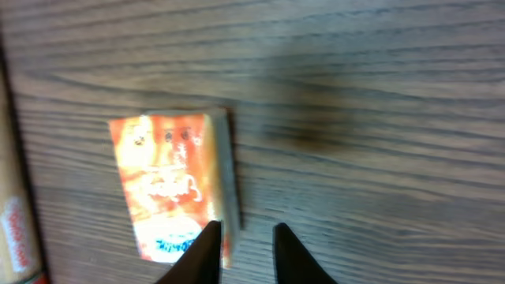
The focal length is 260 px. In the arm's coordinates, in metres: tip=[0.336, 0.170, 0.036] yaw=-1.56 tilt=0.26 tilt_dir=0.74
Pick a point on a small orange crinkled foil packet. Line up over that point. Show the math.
Small orange crinkled foil packet: at (172, 148)
Spot straight below the gripper: (264, 187)
Error right in the picture ≈ -0.038 m
Error up in the picture ≈ 0.026 m
Picture right, in the arm's axes = (cos(yaw), sin(yaw)) = (cos(-1.56), sin(-1.56)) = (0.011, -1.000)
Picture up, in the arm's axes = (-sin(yaw), cos(yaw)) = (1.000, 0.011)
Move = error right × picture right + error up × picture up = -0.038 × (0.011, -1.000) + 0.026 × (1.000, 0.011) = (0.026, 0.038) m
New position = tip + move = (0.336, 0.170) + (0.026, 0.038) = (0.362, 0.208) m
Distance to move = √(0.026² + 0.038²) = 0.046 m
Already lined up (within 0.02 m)? 0.046 ≥ 0.02, so no
